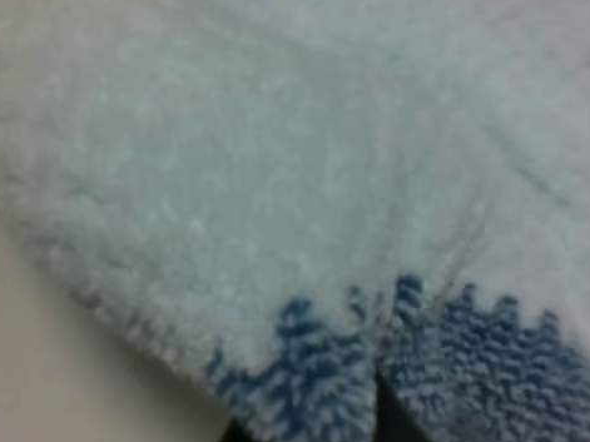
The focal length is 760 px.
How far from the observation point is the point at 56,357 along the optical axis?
0.615ft

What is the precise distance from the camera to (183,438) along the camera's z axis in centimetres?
18.0

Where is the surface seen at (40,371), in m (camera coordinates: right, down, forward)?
(-0.063, 0.037, 0.189)

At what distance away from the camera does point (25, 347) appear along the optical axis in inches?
7.46

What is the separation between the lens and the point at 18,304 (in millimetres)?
189

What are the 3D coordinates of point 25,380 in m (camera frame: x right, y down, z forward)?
(-0.067, 0.039, 0.190)

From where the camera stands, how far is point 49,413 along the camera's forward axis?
0.322ft

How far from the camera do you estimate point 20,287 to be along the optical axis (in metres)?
0.189

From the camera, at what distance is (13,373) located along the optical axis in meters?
0.190

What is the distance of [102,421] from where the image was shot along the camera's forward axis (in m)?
0.181

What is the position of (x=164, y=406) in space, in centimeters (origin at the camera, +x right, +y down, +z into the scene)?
(-3.0, 4.3, 17.9)

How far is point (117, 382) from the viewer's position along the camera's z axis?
0.589 feet

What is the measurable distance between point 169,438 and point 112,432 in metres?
0.014
